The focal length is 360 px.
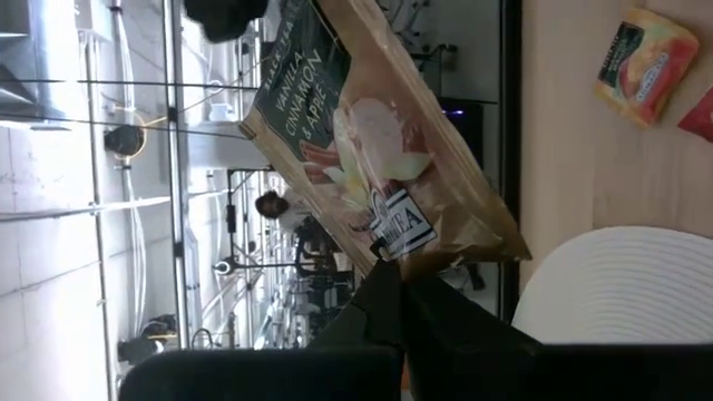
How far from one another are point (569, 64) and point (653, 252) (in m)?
0.180

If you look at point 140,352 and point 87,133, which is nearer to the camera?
point 87,133

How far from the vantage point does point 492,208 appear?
0.270ft

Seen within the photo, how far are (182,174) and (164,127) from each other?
0.448 m

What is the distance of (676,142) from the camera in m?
0.230

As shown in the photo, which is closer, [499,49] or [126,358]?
[499,49]

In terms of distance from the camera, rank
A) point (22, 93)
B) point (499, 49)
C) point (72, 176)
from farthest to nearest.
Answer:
point (72, 176) → point (22, 93) → point (499, 49)

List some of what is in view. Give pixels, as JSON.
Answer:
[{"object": "brown tea sachet", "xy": [373, 145]}]

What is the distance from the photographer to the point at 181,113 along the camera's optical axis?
3.310m

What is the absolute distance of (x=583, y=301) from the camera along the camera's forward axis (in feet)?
1.028

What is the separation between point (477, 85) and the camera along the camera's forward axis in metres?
2.397

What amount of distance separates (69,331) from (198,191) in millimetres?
1520

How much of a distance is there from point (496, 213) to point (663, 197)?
234mm

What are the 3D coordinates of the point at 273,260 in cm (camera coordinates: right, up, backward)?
(-87.8, -56.7, -368.7)

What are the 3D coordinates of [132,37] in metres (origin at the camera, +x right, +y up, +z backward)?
(-1.899, 1.396, -2.980)

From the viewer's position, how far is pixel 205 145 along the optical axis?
3456 millimetres

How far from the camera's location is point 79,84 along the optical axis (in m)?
2.569

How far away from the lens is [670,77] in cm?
22.6
